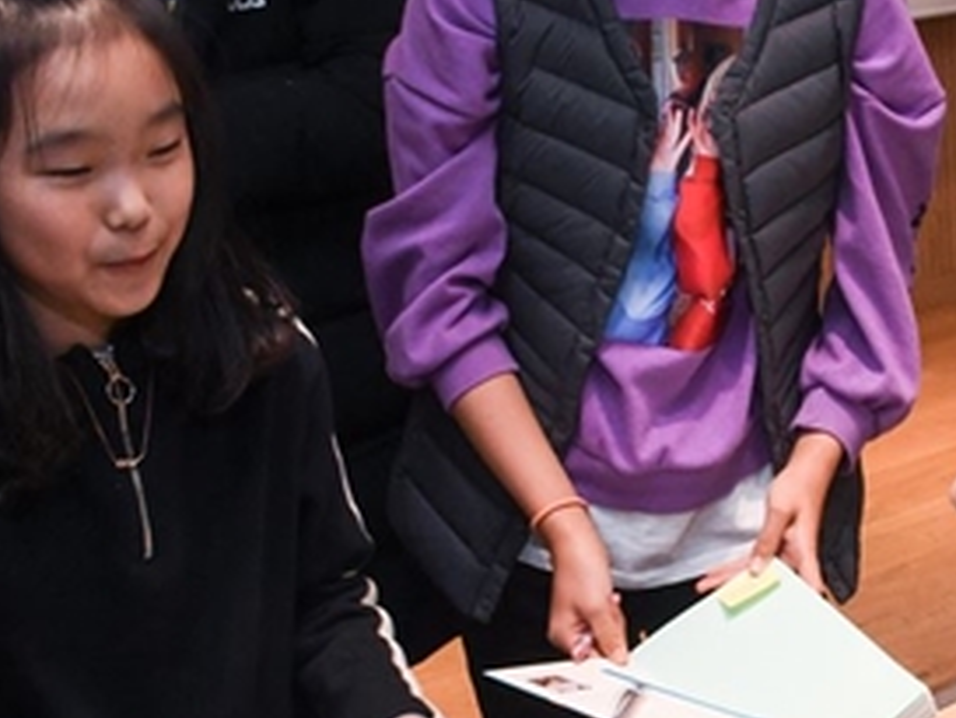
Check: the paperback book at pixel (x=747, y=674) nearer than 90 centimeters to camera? Nope
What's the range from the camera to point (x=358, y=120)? About 215 centimeters
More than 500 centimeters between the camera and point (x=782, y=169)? Nope
